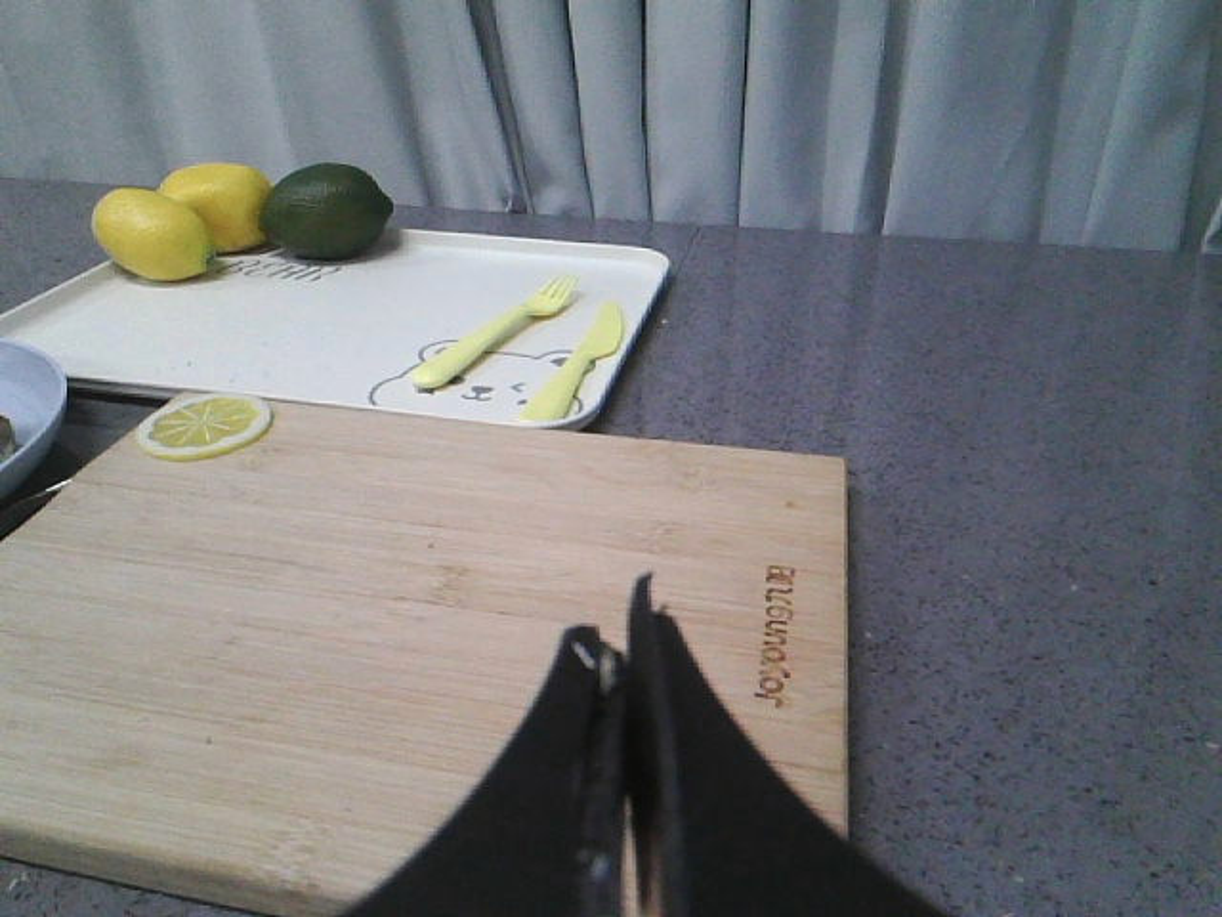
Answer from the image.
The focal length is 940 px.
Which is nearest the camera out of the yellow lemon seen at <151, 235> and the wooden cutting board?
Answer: The wooden cutting board.
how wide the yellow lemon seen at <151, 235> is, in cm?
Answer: 5.4 centimeters.
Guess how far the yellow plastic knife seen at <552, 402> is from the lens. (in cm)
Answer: 48.5 centimeters.
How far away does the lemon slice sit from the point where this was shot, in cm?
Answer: 44.3 centimeters.
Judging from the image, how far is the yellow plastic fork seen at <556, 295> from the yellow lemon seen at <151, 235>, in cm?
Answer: 26.5 centimeters.
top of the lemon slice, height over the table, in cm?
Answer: 1.9 centimeters.
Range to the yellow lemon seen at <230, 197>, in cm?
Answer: 66.3 centimeters.
